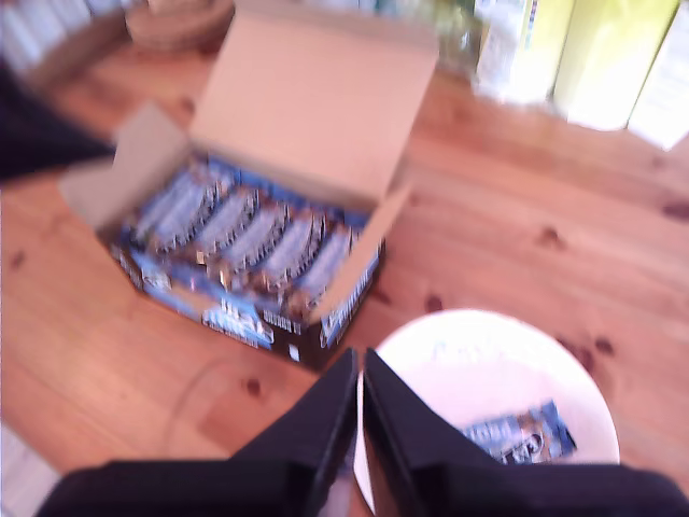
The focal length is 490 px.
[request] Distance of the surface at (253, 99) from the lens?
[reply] It's 50.0cm away.
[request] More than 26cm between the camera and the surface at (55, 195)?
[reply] yes
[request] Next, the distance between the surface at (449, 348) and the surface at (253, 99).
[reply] Around 31.4cm.
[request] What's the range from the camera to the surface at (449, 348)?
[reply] About 42.6cm.
